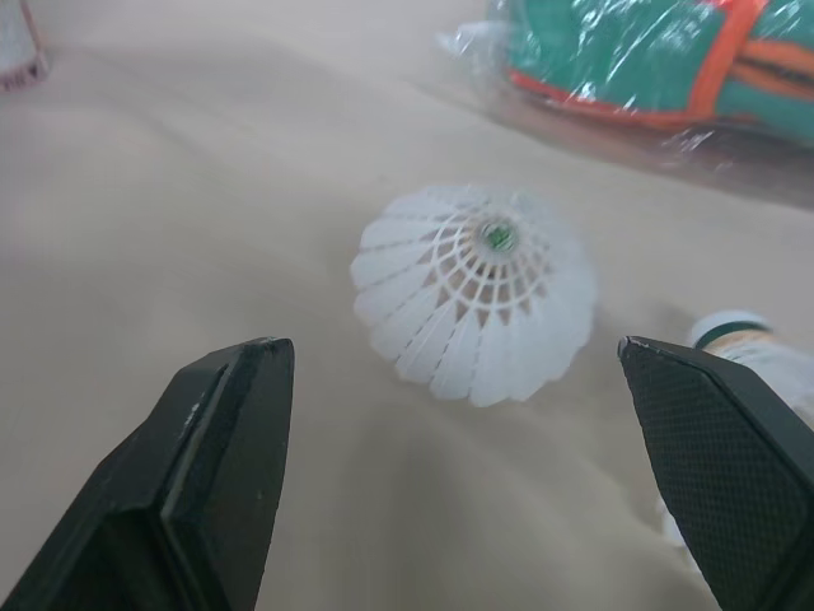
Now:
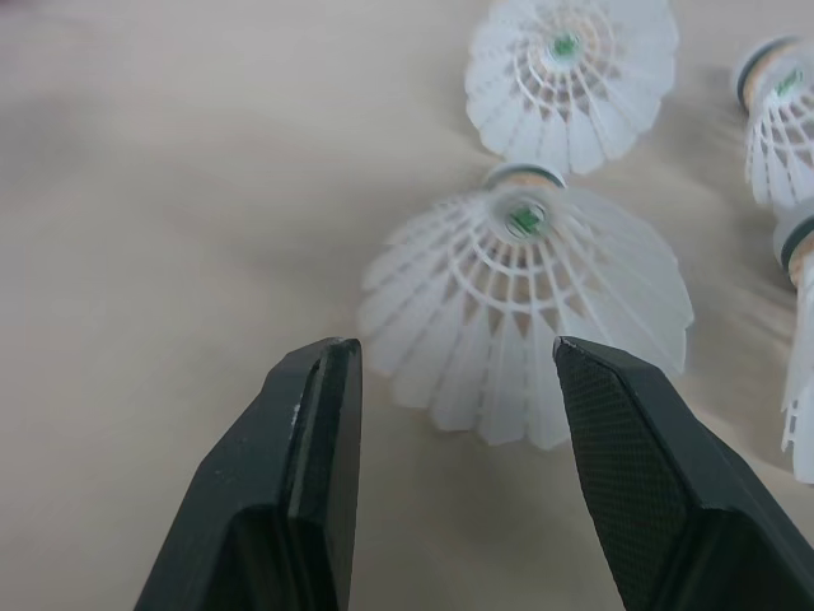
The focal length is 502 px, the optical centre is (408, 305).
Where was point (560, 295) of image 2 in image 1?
moved
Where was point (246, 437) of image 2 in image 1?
on the gripper
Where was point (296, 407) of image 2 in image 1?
on the gripper
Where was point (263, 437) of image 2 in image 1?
on the gripper
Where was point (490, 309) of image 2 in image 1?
moved
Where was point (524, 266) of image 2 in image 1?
moved
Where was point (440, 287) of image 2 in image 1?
moved
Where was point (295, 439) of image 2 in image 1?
on the gripper
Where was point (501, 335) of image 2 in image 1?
moved
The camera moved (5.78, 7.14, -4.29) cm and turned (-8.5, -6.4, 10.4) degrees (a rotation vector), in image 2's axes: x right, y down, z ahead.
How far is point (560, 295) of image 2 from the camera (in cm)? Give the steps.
In image 1: it moved, so can't triangulate
Estimated depth ≈ 13.9 cm
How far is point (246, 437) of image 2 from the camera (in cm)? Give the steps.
In image 1: it moves with the camera, so can't triangulate
Estimated depth ≈ 6.5 cm
